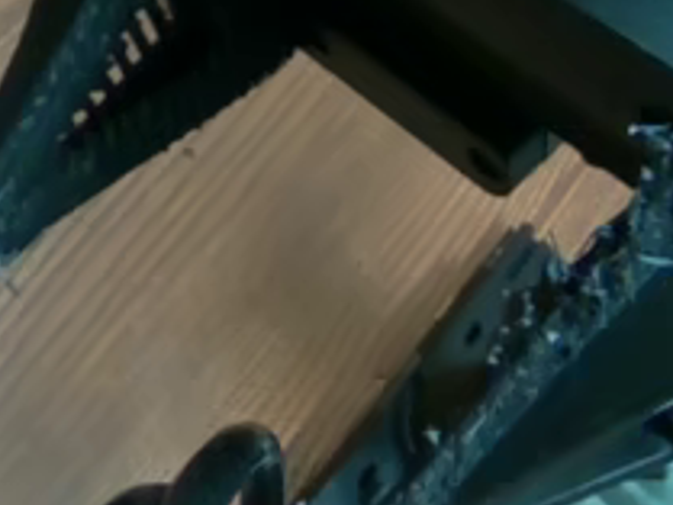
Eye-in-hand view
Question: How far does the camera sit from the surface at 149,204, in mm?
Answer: Maybe 552 mm.

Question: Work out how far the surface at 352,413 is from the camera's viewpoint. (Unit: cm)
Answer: I'd say 58.7 cm.

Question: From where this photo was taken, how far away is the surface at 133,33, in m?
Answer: The surface at 133,33 sits about 0.167 m away.

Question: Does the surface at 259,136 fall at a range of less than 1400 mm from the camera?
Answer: Yes.

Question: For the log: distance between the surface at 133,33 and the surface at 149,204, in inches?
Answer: It's about 15.4 in.

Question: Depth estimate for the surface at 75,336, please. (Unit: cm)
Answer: Roughly 50.9 cm.

